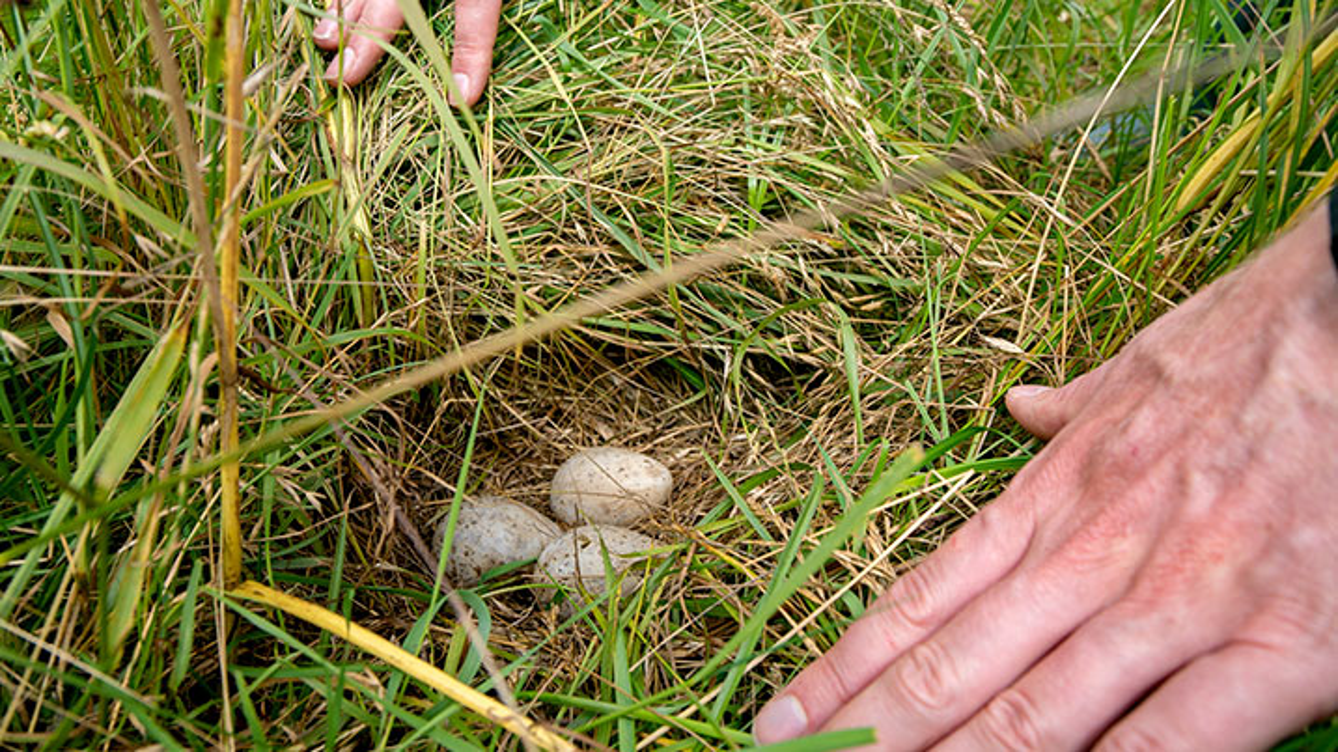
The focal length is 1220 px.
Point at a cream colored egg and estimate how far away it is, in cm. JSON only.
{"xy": [609, 487], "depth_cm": 35.9}
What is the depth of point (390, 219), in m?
0.378
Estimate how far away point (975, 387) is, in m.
0.354
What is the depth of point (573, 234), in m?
0.382
